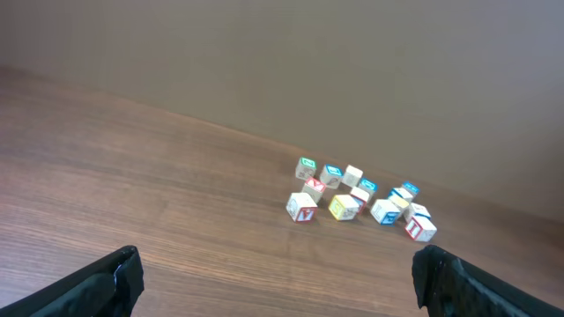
The gap between the jaw tips and the red-lettered block @ (314, 187) is about 0.363 m.
Relative to the camera, the whitish letter cube @ (300, 207) sits at a depth of 0.401 m.
